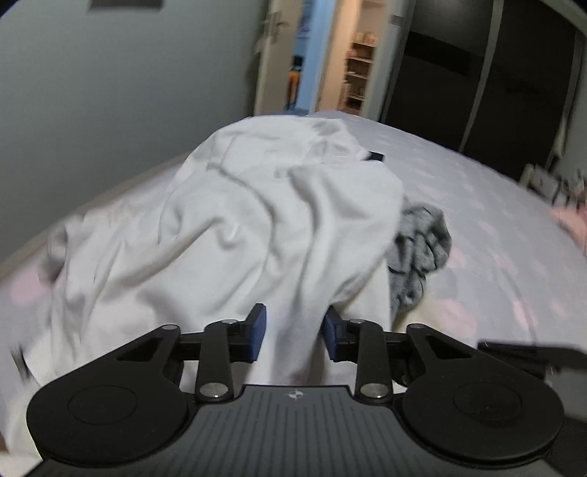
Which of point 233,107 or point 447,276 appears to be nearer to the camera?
point 447,276

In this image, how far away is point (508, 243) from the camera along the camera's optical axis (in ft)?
1.73

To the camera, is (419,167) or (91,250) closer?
(91,250)

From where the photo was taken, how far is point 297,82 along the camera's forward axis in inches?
127.55

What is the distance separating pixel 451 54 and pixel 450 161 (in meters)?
1.41

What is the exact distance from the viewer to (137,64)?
85.5cm

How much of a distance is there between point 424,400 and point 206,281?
134 mm

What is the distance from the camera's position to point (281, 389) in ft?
0.20

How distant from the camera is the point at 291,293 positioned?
147 mm

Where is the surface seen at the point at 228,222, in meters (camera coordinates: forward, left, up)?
(0.181, 0.048, 0.015)

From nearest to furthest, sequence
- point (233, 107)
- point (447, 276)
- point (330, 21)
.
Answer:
point (447, 276), point (233, 107), point (330, 21)

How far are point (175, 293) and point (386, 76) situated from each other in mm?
2379

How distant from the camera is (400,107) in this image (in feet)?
6.74

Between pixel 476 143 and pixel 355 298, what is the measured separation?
2497 mm

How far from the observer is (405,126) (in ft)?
7.00

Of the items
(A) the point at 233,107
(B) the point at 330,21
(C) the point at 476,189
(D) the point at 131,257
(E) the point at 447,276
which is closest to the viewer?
(D) the point at 131,257

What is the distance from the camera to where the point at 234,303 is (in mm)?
150

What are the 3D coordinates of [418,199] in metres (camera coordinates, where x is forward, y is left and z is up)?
(0.598, -0.284, 0.108)

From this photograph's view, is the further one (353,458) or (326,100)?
(326,100)

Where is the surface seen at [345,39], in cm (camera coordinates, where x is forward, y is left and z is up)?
(293.1, -65.0, 282.1)

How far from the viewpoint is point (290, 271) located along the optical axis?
0.518 ft

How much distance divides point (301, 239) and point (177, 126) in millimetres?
1460

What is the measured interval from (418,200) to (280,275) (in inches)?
21.15
